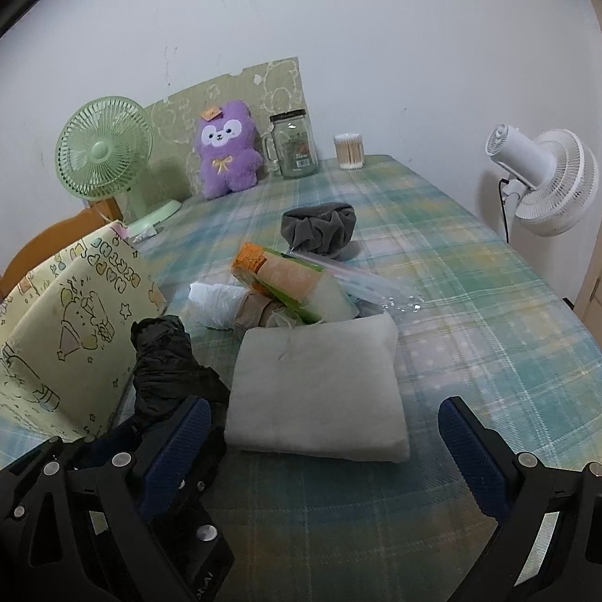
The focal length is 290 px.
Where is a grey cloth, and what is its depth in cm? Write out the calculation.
Position in the image: (319, 227)
Opposite edges: (282, 236), (355, 225)
Span in the image = sqrt((355 - 282)^2 + (236 - 225)^2) = 74 px
True span ≈ 5.7 cm
Depth = focal length * true span / span in the image = 290 * 5.7 / 74 = 22.3 cm
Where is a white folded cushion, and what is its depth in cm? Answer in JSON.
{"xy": [317, 394], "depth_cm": 11.9}
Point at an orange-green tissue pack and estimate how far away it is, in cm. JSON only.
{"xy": [289, 283], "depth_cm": 14.3}
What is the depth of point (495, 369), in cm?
13.9
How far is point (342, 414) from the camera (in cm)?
11.2
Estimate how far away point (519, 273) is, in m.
0.193
